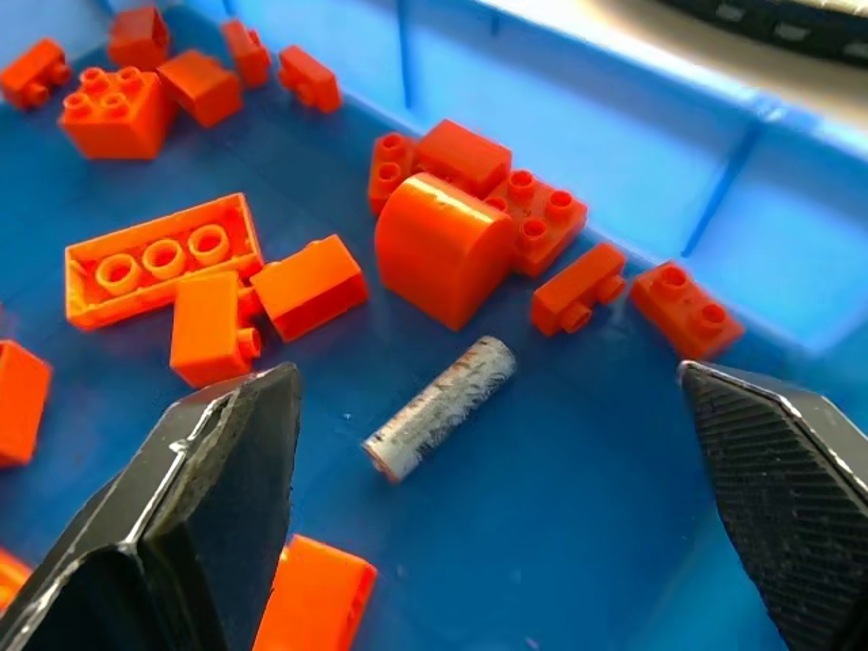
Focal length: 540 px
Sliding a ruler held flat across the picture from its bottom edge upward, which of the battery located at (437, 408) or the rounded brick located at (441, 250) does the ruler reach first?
The battery
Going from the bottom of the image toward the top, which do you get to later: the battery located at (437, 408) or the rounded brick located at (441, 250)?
The rounded brick
